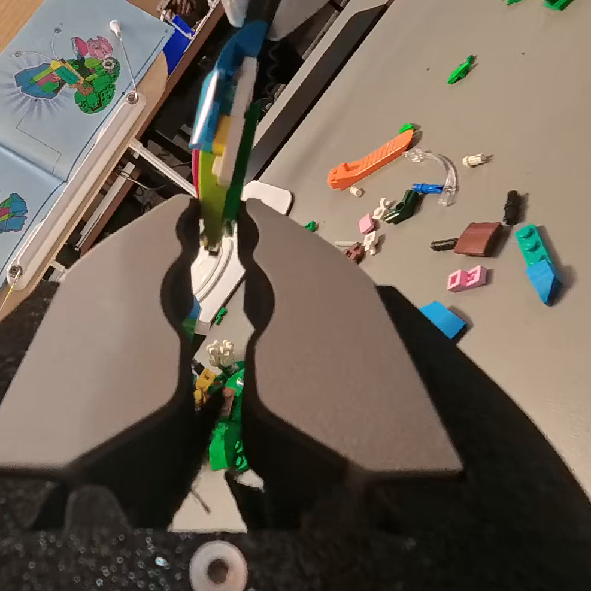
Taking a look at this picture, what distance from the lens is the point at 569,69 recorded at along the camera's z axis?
25.0 centimetres

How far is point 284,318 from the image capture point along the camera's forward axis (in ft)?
0.29

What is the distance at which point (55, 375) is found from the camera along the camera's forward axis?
72 millimetres

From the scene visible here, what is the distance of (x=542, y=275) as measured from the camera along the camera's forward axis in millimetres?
196

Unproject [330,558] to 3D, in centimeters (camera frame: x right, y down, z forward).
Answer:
(0.3, 2.7, 5.6)

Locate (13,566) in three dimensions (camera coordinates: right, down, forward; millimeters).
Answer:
(-30, 28, 49)

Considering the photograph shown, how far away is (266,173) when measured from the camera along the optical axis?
1.770 feet

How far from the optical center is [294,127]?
0.55m

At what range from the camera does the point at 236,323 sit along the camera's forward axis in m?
0.39

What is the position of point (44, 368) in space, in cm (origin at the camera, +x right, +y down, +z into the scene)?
(-4.1, 1.1, 7.2)

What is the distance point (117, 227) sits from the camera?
176.9cm

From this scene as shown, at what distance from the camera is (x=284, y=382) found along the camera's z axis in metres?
0.08
